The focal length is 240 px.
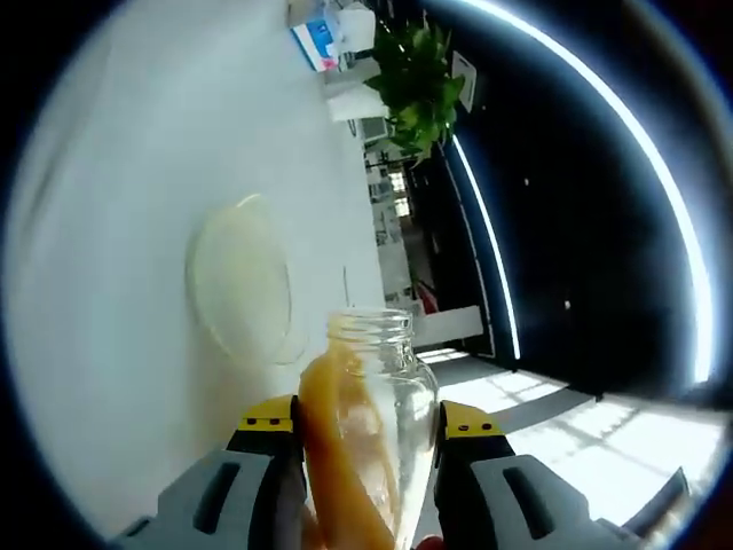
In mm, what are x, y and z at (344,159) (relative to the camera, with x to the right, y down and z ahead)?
(-83, -305, 545)

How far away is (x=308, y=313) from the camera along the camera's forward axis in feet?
0.684

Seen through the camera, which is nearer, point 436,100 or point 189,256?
point 189,256

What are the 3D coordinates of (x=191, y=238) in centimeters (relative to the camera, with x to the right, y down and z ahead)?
(-8.2, -1.9, 8.3)

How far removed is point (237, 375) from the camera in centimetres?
10.0

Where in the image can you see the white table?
(115, 230)

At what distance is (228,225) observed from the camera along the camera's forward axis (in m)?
0.112

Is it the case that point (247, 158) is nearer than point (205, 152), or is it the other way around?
point (205, 152)

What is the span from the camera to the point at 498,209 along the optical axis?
11.268ft

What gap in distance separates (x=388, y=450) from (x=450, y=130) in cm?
60.3

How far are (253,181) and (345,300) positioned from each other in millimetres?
231

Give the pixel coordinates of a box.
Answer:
(315, 40)

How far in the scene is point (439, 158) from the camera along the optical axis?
16.154 feet

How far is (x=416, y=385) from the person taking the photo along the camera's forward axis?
8.9 centimetres

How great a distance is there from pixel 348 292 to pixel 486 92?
13.107ft

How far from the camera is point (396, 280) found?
7.944 ft

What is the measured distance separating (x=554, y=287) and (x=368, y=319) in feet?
10.670

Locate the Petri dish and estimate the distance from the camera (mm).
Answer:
(238, 297), 115 mm

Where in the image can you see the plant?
(418,69)

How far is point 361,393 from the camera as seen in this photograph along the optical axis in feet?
0.270

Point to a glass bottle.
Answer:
(367, 434)

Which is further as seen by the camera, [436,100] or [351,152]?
[351,152]
